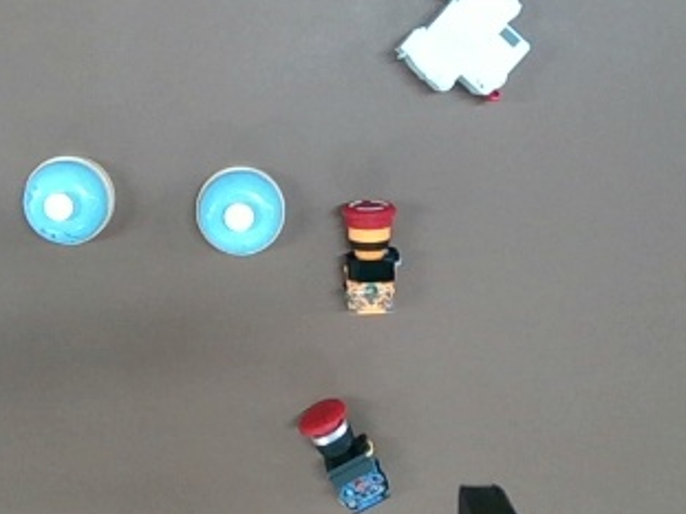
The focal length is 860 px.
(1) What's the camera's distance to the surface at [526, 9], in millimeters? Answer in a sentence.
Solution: Seen from the camera, the surface at [526, 9] lies at a depth of 600 mm.
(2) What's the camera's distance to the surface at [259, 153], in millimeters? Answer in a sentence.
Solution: Seen from the camera, the surface at [259, 153] lies at a depth of 610 mm.
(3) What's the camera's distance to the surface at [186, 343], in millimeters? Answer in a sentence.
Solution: Seen from the camera, the surface at [186, 343] lies at a depth of 636 mm.
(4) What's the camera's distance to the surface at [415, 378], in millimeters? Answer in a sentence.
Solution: Seen from the camera, the surface at [415, 378] lies at a depth of 651 mm.
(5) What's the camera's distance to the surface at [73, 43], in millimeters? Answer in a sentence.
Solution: Seen from the camera, the surface at [73, 43] lies at a depth of 585 mm.
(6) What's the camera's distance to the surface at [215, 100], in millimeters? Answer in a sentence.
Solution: Seen from the camera, the surface at [215, 100] lies at a depth of 600 mm.
